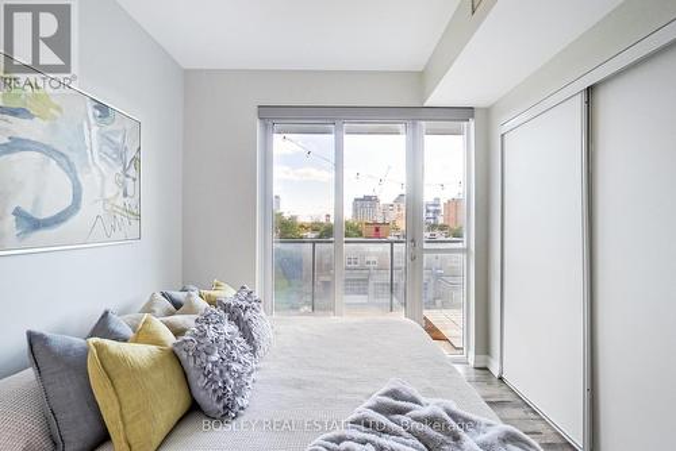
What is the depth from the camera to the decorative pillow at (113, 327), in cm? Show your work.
Opposite edges: (88, 334), (133, 334)
Real span across the line of sight ≈ 18.8 cm
Span in pixels = 133 − 88 = 45 px
Focal length ≈ 360 px
Distance from the camera = focal length × real span / span in pixels = 360 × 18.8 / 45 = 150.4 cm
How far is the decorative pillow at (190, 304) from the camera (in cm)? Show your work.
Opposite edges: (175, 312), (210, 305)
Real span across the line of sight ≈ 20.1 cm
Span in pixels = √((210 − 175)² + (312 − 305)²) = 36 px
Distance from the camera = focal length × real span / span in pixels = 360 × 20.1 / 36 = 201.0 cm
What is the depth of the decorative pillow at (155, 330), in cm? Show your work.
Opposite edges: (137, 326), (172, 345)
Real span across the line of sight ≈ 16.0 cm
Span in pixels = √((172 − 137)² + (345 − 326)²) = 40 px
Distance from the camera = focal length × real span / span in pixels = 360 × 16.0 / 40 = 144.0 cm
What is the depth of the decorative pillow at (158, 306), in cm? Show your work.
Opposite edges: (139, 310), (176, 310)
Real span across the line of sight ≈ 21.6 cm
Span in pixels = 176 − 139 = 37 px
Distance from the camera = focal length × real span / span in pixels = 360 × 21.6 / 37 = 210.2 cm
